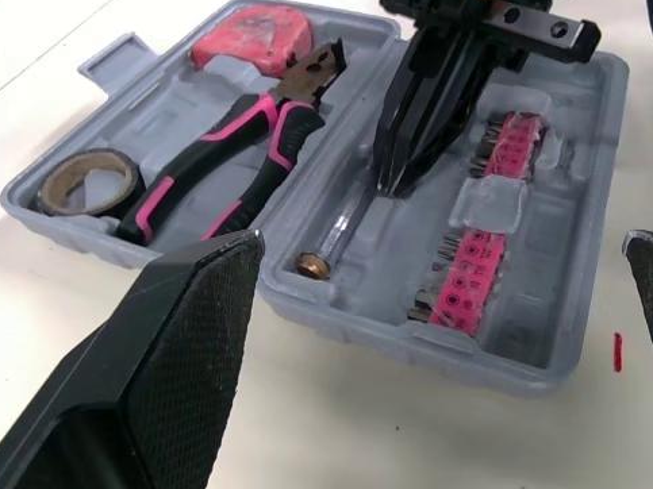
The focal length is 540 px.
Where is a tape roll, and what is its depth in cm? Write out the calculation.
Pixel: (68, 174)
Edge pixels: (45, 181), (144, 184)
Size in pixels = sqrt((144 - 45)**2 + (184 - 181)**2) = 99 px
True size ~ 4.5 cm
Distance from the camera = focal length * true size / size in pixels = 540 * 4.5 / 99 = 24.5 cm
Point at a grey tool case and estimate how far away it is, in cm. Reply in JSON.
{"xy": [525, 346], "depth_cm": 18.6}
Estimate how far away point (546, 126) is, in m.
0.26
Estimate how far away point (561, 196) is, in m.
0.23
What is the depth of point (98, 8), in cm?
38.2
